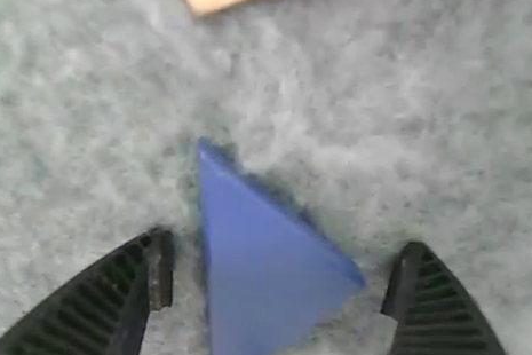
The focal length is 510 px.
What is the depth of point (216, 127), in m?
0.102
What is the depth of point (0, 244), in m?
0.116
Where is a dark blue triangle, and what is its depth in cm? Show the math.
Position in the image: (270, 270)
Edge pixels: (204, 267), (348, 256)
Size in pixels = √((348 − 204)² + (267 − 256)²) = 144 px
True size ≈ 3.0 cm
Distance from the camera = focal length × true size ÷ size in pixels = 510 × 3.0 ÷ 144 = 10.6 cm
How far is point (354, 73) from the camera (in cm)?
9.6
